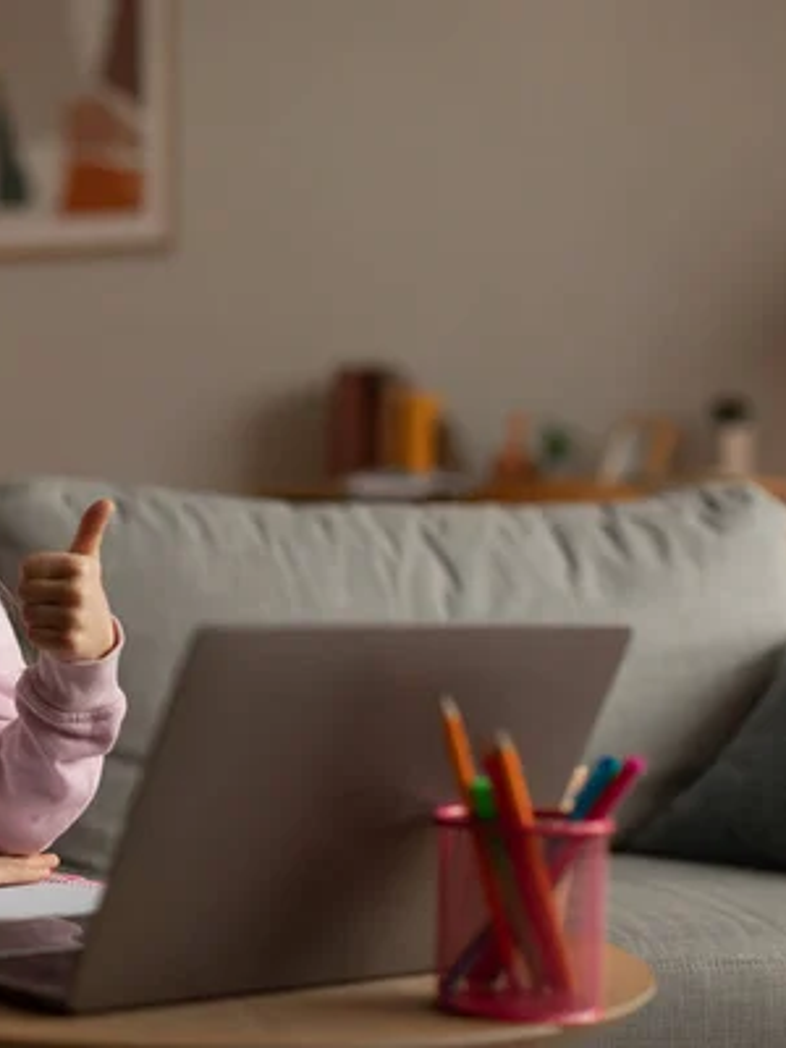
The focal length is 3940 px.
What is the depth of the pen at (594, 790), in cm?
216.1
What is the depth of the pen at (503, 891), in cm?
213.0
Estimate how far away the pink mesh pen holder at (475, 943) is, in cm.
213.3
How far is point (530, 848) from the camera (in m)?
2.117
